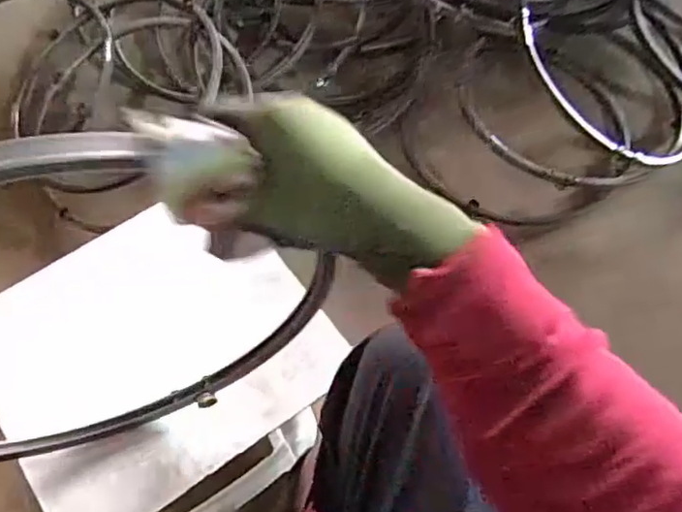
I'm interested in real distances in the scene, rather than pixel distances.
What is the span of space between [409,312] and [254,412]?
364 mm

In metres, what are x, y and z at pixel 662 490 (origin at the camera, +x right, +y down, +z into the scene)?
(0.122, 0.090, 0.255)

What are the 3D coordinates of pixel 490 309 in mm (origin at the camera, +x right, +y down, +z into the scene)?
(62, 23, 277)

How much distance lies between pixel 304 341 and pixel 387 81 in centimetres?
66.0

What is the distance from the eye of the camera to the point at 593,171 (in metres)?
1.165

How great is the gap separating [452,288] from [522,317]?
3.1 centimetres

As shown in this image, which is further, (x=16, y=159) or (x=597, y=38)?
(x=597, y=38)

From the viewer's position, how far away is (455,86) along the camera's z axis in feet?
3.679

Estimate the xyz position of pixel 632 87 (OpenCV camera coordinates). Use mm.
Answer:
(524, -306, 1222)

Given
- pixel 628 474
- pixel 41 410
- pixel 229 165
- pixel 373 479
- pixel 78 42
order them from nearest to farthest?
pixel 628 474
pixel 229 165
pixel 373 479
pixel 41 410
pixel 78 42

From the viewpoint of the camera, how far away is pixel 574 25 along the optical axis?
48.71 inches

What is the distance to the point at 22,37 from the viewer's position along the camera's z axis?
1148 millimetres

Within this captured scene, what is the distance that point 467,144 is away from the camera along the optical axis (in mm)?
1136

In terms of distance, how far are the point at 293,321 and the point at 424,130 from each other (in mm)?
716

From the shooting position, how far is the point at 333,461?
0.520 metres

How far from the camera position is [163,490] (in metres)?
0.565

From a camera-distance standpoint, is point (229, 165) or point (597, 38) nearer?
point (229, 165)

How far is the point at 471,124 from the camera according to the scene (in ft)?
3.692

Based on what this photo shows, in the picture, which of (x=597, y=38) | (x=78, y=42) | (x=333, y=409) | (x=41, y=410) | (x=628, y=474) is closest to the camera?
(x=628, y=474)

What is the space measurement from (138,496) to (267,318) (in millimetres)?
213

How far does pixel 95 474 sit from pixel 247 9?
3.196ft

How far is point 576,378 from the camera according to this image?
0.272 metres

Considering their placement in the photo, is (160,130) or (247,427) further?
(247,427)
